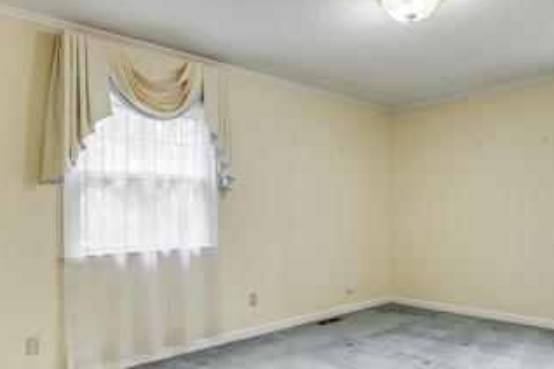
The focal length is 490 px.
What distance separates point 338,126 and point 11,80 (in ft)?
10.3

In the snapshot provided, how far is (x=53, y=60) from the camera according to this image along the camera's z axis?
3523 millimetres

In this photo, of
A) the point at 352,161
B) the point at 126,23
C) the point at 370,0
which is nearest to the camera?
the point at 370,0

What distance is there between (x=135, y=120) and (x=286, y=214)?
1734 millimetres

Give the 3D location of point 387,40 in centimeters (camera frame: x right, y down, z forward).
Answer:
(86, -109, 369)

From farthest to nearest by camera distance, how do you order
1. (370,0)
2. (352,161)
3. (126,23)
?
(352,161) → (126,23) → (370,0)

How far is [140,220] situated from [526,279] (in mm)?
3645

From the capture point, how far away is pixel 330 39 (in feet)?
12.1

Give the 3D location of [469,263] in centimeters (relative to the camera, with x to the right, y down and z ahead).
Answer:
(210, 86, 504)

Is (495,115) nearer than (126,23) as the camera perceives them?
No

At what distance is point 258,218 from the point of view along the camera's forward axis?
182 inches

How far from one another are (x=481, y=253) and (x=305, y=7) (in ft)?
10.6

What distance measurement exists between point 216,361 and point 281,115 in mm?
2371

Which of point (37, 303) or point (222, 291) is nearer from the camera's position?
point (37, 303)

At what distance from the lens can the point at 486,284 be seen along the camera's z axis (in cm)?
486

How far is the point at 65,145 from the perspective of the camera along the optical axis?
334 centimetres

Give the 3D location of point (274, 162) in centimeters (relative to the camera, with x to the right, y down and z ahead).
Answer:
(0, -20, 477)

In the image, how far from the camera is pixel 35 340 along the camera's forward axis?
3.34 metres

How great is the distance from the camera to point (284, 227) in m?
4.84

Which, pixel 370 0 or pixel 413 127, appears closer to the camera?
pixel 370 0

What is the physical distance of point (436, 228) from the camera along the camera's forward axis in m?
5.38

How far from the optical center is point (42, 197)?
135 inches

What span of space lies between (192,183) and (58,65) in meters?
1.28
